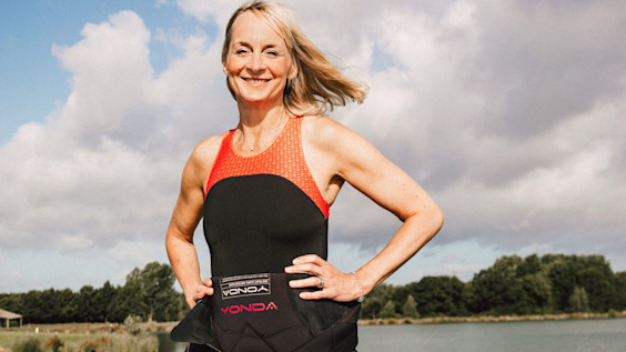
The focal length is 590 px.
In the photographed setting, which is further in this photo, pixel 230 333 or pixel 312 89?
pixel 312 89

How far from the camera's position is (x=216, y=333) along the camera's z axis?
2084 mm

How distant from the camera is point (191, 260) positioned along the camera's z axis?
279 centimetres

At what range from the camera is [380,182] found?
2.23 m

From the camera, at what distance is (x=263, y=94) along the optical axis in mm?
2331

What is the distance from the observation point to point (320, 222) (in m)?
2.12

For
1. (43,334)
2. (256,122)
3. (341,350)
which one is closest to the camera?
(341,350)

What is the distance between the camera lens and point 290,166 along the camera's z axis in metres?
2.18

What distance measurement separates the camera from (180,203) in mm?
2769

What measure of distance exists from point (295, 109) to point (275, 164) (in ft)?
1.10

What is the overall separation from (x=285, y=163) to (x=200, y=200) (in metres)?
0.65

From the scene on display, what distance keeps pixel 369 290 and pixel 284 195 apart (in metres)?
0.47

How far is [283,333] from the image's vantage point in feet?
6.51

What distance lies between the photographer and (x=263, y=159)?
222cm

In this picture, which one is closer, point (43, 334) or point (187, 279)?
point (187, 279)

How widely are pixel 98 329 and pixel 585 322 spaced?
2434 inches

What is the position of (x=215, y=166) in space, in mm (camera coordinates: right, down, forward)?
(-391, -40, 2362)

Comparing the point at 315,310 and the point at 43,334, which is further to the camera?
the point at 43,334

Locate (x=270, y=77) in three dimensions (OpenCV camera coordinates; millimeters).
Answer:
(-171, -395, 2352)

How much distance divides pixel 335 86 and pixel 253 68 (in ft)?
1.45

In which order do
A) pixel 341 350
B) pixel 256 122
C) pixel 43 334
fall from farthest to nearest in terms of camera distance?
pixel 43 334
pixel 256 122
pixel 341 350

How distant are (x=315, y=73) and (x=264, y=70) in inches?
10.9

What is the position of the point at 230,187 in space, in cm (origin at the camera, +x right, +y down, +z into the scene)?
(-31, 4, 218)
